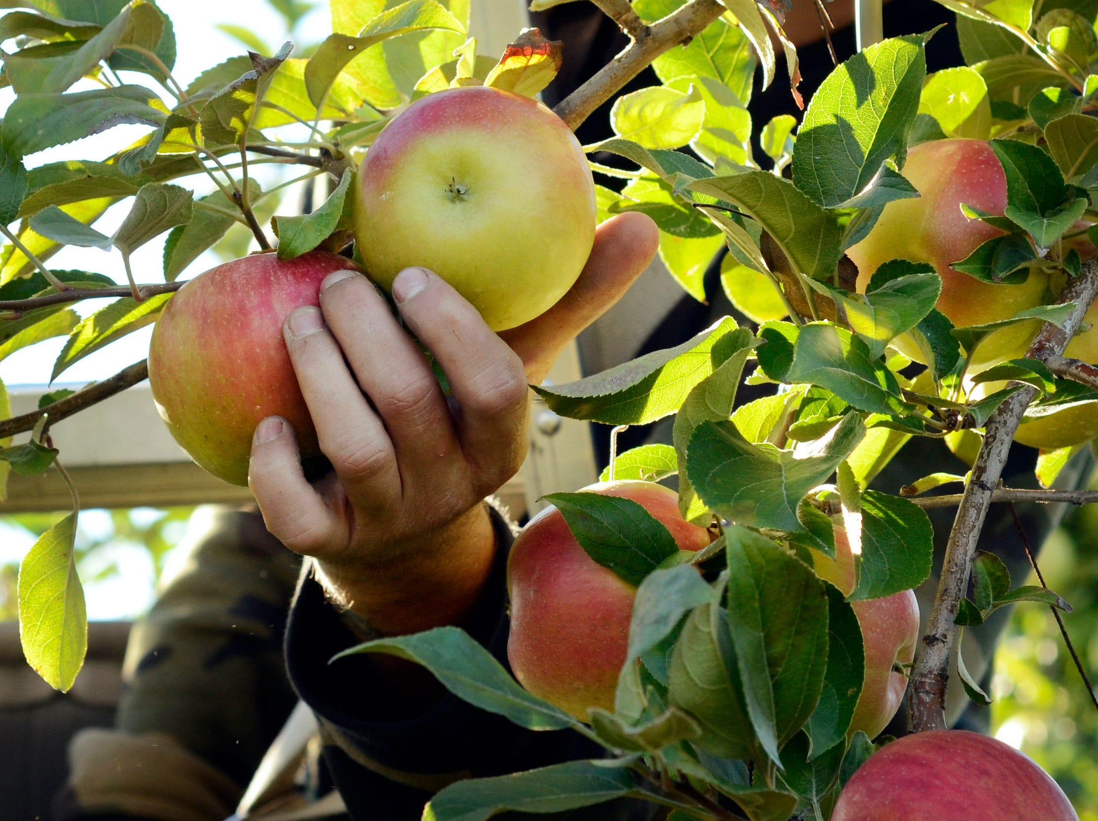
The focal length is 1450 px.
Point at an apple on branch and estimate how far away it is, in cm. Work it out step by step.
Position in the image: (477, 202)
Edge pixels: (368, 152), (589, 252)
Apparent span = √((589 - 368)² + (252 - 152)²) = 243 px
Real span ≈ 8.6 cm
Depth = focal length · real span / apparent span = 1450 · 8.6 / 243 = 51.3 cm
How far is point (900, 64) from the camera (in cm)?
45.0
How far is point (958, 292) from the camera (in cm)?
50.2
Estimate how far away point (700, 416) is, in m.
0.441
